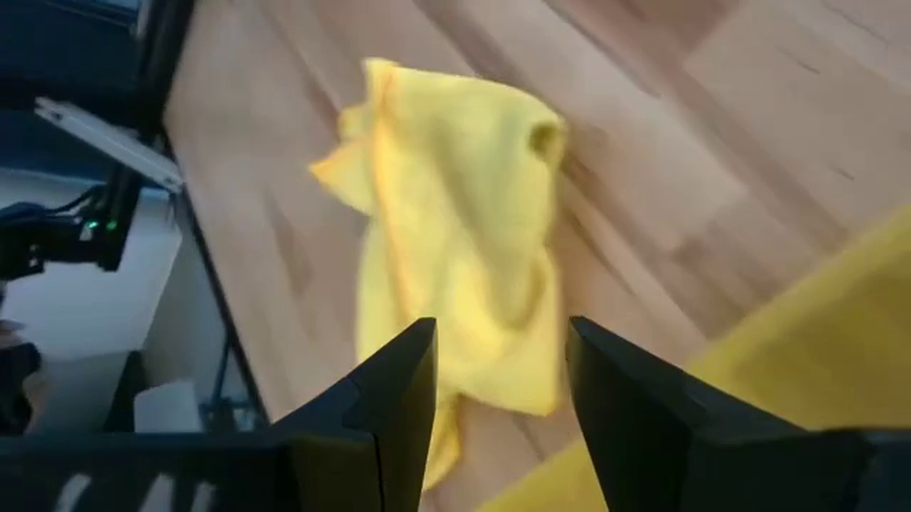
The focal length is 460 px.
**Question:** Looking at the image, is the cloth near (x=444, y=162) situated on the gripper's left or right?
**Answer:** left

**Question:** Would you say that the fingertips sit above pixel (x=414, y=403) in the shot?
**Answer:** yes

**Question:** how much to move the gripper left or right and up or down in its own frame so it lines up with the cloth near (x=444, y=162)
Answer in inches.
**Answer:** left: 0.7 inches / up: 0.9 inches

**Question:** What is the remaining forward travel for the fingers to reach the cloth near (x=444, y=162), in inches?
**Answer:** around 4.5 inches

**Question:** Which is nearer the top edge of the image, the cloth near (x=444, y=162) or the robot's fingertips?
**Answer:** the cloth near (x=444, y=162)

